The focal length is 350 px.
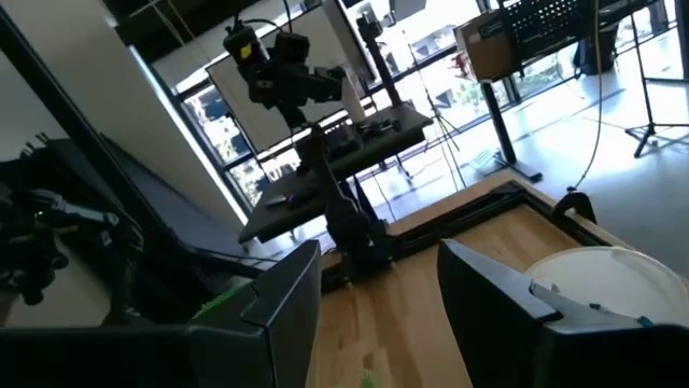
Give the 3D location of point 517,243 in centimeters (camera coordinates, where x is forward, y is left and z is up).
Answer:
(65.0, -31.0, -9.2)

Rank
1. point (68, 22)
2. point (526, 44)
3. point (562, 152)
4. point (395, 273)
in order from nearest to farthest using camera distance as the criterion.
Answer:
point (395, 273), point (526, 44), point (562, 152), point (68, 22)

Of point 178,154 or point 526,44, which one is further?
point 178,154

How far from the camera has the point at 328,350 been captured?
63.0 centimetres

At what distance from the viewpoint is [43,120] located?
110.00 inches

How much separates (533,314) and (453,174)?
312.8 centimetres

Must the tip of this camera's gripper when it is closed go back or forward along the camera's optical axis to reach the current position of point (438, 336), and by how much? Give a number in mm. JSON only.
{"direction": "forward", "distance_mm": 437}

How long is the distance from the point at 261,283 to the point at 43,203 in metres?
0.979

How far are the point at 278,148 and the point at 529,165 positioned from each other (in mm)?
2262

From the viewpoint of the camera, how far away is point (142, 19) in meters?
3.234

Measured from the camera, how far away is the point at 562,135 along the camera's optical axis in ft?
9.257

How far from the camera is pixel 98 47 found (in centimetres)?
317.3

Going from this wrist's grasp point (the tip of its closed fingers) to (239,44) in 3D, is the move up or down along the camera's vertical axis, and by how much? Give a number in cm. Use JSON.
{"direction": "up", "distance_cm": 26.8}

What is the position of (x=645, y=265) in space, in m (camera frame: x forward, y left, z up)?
(0.360, -0.307, -0.075)

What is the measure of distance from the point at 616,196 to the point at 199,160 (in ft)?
11.358

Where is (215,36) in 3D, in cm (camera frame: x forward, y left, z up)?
(337.2, 132.9, 153.6)

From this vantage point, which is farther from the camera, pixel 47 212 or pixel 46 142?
pixel 46 142

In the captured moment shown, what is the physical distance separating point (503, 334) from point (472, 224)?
732 mm

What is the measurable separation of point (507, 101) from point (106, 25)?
13.253 feet

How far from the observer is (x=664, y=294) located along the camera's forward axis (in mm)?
347

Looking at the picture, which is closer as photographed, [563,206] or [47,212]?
[563,206]

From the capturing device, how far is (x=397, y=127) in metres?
1.193

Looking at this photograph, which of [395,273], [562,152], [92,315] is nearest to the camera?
[395,273]

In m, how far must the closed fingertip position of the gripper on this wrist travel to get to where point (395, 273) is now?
0.656

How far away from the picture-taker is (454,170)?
3124mm

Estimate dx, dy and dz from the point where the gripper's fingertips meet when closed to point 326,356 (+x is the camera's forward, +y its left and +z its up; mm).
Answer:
(513, 56, -273)

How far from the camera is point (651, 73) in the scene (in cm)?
288.1
